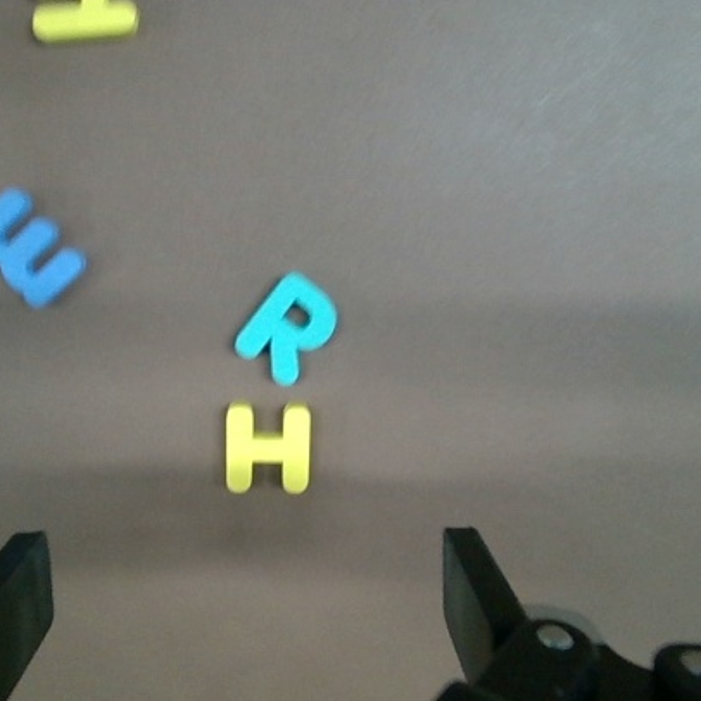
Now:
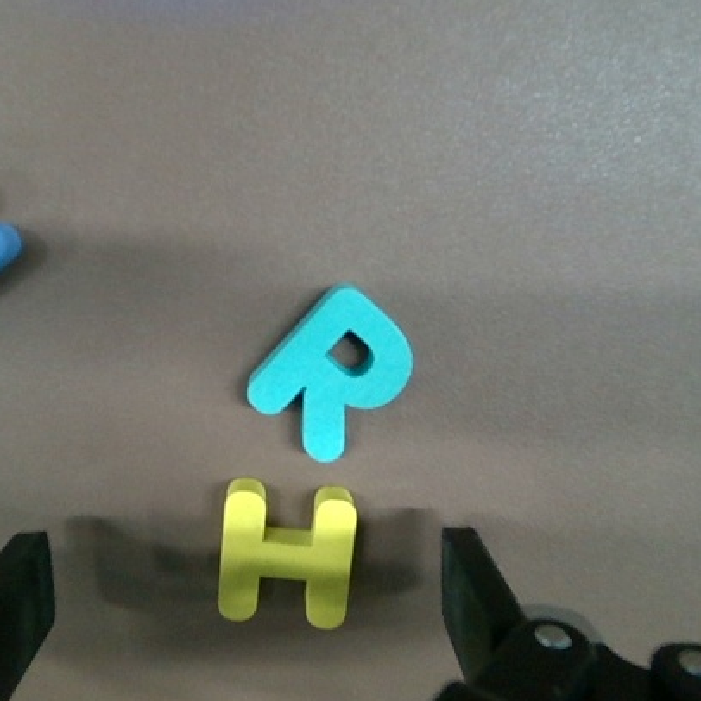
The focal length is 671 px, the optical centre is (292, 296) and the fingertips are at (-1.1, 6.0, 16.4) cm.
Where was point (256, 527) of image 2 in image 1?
[247, 431]
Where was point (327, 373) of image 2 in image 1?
[283, 329]
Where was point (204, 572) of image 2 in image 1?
[215, 463]
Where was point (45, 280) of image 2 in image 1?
[103, 284]
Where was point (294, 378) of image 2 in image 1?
[263, 334]
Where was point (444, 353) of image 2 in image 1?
[359, 311]
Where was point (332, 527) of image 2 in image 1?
[295, 427]
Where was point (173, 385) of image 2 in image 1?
[188, 345]
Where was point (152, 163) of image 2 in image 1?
[168, 203]
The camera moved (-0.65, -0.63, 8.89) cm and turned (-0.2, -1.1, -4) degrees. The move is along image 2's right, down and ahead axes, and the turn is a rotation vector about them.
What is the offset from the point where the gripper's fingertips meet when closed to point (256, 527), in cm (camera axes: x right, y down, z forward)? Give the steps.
Same point in image 1: (247, 431)
Lens distortion: small
With the camera's turn undone = (247, 431) rotated by (0.2, 1.1, 4) degrees = (251, 425)
Parallax in y = 425 - 527 = -102 px
Pixels from centre = 425 - 296 = 129 px
Depth = (focal length * move down - pixels from centre * move ahead) / parallax = (671 * (-0.63) - 129 * 8.89) / (-102) = (-422.73 - 1146.81) / (-102) = -1569.54 / (-102) = 15.4 cm
Right of the camera = (x - centre x) * depth / focal length = (256 - 292) * 15.4 / 671 = -0.8 cm
Down from the camera = (y - centre y) * depth / focal length = (527 - 296) * 15.4 / 671 = 5.3 cm
From the fingertips = (right, down, depth) - fingertips = (-0.8, 5.3, 15.4) - (-1.1, 6.0, 16.4) = (0.3, -0.7, -1.0) cm
Would closing now pinch that exact spot? yes
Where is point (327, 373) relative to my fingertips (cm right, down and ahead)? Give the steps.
Same point in image 1: (283, 329)
Lens distortion: small
With the camera's turn undone = (283, 329) rotated by (0.2, 1.1, 4) degrees = (294, 326)
Parallax in y = 326 - 373 = -47 px
Pixels from centre = 326 - 296 = 30 px
Depth = (focal length * move down - pixels from centre * move ahead) / parallax = (671 * (-0.63) - 30 * 8.89) / (-47) = (-422.73 - 266.7) / (-47) = -689.43 / (-47) = 14.7 cm
Right of the camera = (x - centre x) * depth / focal length = (327 - 292) * 14.7 / 671 = 0.8 cm
Down from the camera = (y - centre y) * depth / focal length = (373 - 296) * 14.7 / 671 = 1.7 cm
From the fingertips = (right, down, depth) - fingertips = (0.8, 1.7, 14.7) - (-1.1, 6.0, 16.4) = (1.9, -4.3, -1.7) cm
Would closing now pinch that exact spot? no
